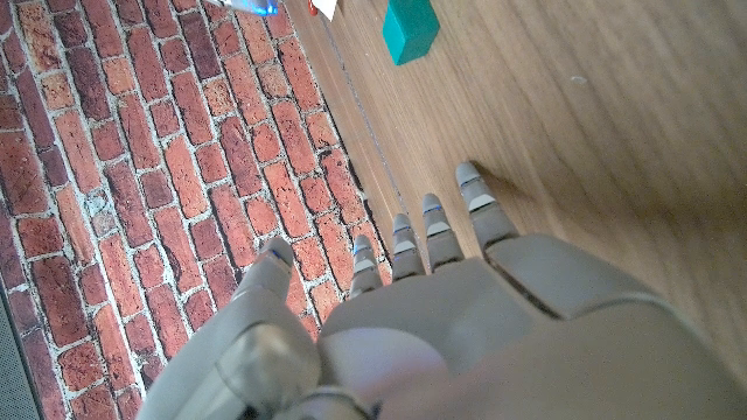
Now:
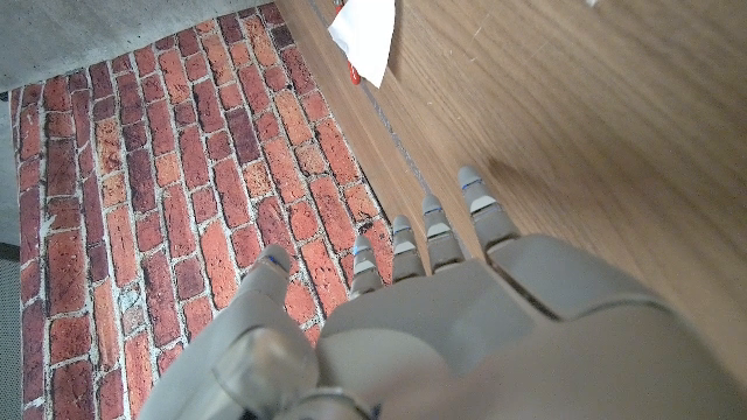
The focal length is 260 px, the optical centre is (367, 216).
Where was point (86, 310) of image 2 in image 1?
[52, 213]
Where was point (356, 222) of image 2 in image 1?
[316, 148]
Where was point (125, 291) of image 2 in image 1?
[91, 197]
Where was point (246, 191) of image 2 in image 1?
[208, 109]
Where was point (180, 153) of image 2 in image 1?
[131, 58]
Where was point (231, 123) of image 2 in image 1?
[186, 29]
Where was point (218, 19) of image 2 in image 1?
out of view
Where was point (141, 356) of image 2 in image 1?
[117, 254]
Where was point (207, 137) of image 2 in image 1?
[160, 43]
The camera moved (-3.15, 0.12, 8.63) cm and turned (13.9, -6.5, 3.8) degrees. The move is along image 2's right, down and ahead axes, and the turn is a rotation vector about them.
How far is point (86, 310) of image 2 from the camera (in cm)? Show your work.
In image 1: (52, 213)
Lens distortion: small, but non-square pixels can throw off triangulation
Depth: about 57.6 cm
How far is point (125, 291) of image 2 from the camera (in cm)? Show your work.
In image 1: (91, 197)
Lens distortion: small
Without the rotation = (91, 197) rotated by (-13.9, 6.5, -3.8) degrees = (144, 275)
Shift in x = 144 - 125 = 19 px
Pixels from centre = 144 - 367 = -223 px
Depth = (focal length * move right - pixels from centre * move ahead) / shift = (260 * (-3.15) - (-223) * 8.63) / 19 = (-819 - (-1924.49)) / 19 = 1105.49 / 19 = 58.2 cm
